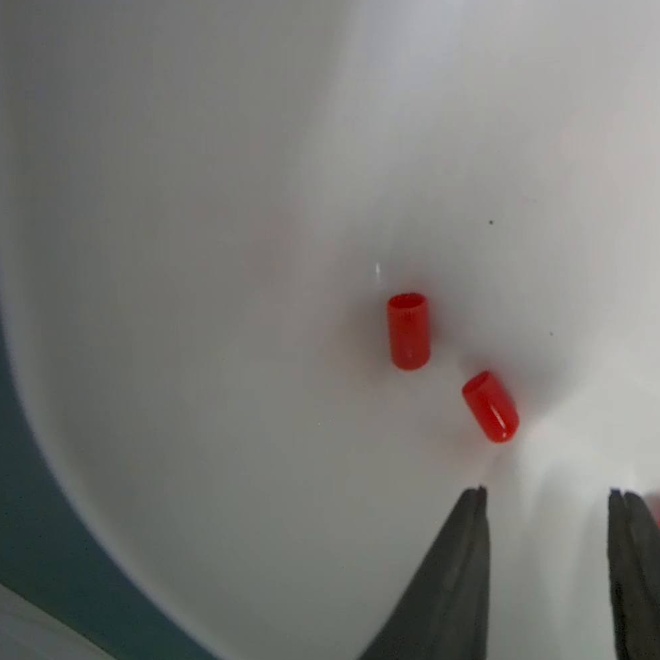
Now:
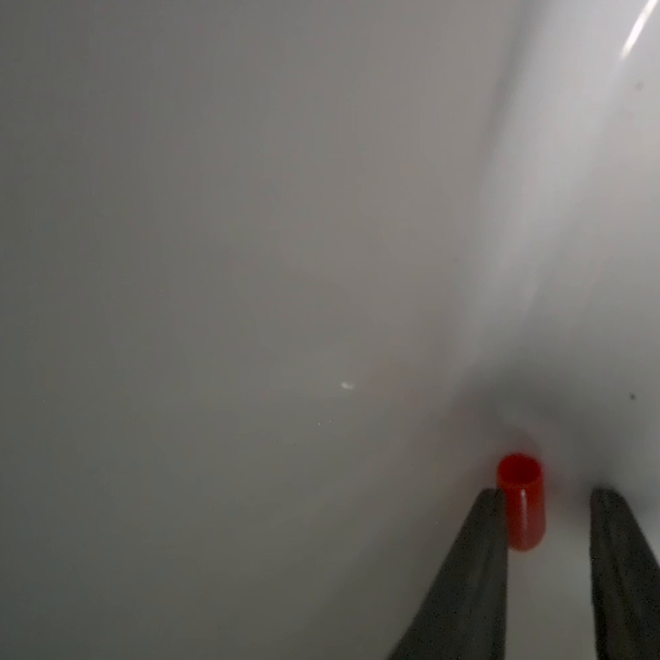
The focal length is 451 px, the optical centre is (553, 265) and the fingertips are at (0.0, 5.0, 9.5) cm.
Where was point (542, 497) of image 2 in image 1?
[426, 324]
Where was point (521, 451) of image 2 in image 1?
[408, 291]
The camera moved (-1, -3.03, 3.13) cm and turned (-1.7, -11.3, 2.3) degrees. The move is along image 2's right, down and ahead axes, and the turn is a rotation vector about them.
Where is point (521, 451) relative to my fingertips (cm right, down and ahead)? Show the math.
In image 1: (408, 291)
Lens distortion: small
Without the rotation = (408, 291) rotated by (1.7, 11.3, -2.3) degrees = (502, 281)
Shift in y = 281 - 451 = -170 px
Pixels from centre = 281 - 265 = 16 px
Depth = (focal length * move down - pixels from centre * move ahead) / shift = (451 * (-3.03) - 16 * 3.13) / (-170) = (-1366.53 - 50.08) / (-170) = -1416.61 / (-170) = 8.3 cm
Right of the camera ~ -0.6 cm
Down from the camera ~ 3.2 cm
Offset = (right, down, depth) - fingertips = (-0.6, 3.2, 8.3) - (0.0, 5.0, 9.5) = (-0.6, -1.8, -1.2) cm
Between the fingers? no
